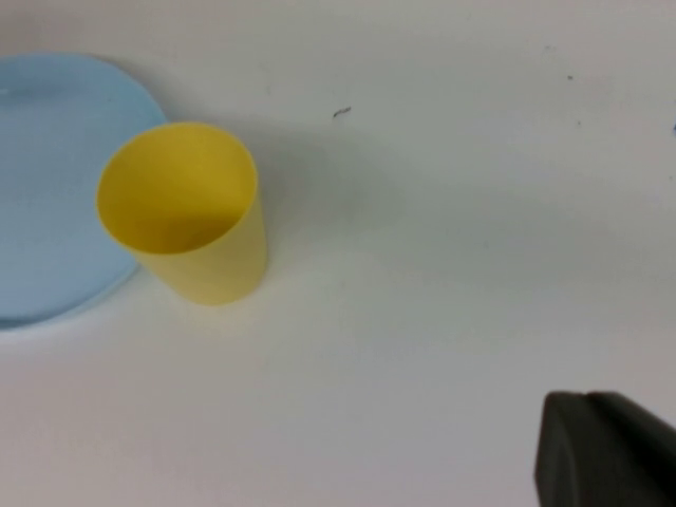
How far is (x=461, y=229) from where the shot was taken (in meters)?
0.385

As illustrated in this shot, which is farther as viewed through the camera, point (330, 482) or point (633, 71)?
point (633, 71)

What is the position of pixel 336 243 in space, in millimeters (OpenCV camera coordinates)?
(4, -11, 389)

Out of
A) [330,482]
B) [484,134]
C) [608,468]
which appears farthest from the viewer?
[484,134]

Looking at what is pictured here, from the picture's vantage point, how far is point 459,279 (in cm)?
37.0

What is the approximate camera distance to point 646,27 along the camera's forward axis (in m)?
0.437

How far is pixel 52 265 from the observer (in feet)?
1.297

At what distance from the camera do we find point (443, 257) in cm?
37.8

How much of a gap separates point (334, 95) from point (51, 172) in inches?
7.74

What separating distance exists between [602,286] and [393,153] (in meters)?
0.150

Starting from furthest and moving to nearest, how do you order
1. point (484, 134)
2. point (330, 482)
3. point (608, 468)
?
point (484, 134), point (330, 482), point (608, 468)

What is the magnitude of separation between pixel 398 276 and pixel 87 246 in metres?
0.195

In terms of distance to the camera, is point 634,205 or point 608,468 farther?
point 634,205

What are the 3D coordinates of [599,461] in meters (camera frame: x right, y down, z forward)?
(0.037, 0.027, 0.088)

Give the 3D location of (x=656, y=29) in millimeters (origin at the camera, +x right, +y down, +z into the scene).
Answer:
(222, -158, 436)

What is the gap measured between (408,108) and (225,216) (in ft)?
0.477

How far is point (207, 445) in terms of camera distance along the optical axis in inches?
13.43

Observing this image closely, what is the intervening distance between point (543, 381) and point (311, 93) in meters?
0.244

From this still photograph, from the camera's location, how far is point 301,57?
0.460m

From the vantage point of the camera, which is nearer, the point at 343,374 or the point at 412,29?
the point at 343,374

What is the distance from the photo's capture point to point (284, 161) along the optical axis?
1.383 feet

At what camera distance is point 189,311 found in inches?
14.80

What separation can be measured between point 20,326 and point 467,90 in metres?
0.318
